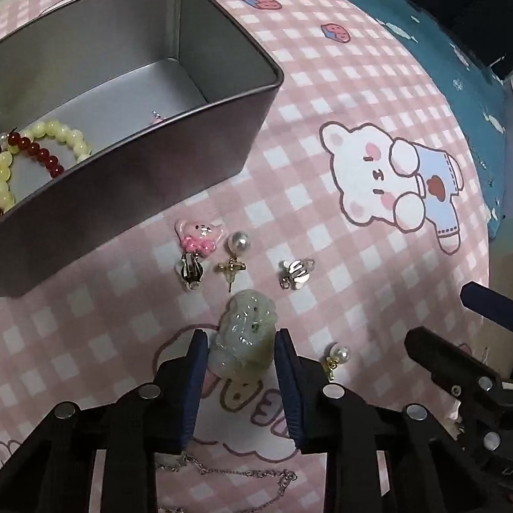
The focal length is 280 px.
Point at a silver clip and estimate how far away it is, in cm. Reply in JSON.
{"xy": [298, 271], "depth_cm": 13.5}
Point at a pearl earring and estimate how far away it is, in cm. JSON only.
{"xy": [235, 254], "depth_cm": 13.1}
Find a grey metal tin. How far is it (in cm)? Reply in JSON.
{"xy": [88, 201], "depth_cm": 7.8}
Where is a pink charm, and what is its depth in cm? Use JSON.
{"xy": [199, 237], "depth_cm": 12.7}
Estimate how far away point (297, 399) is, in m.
0.08
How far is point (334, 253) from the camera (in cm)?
14.3
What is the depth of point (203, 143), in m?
0.09
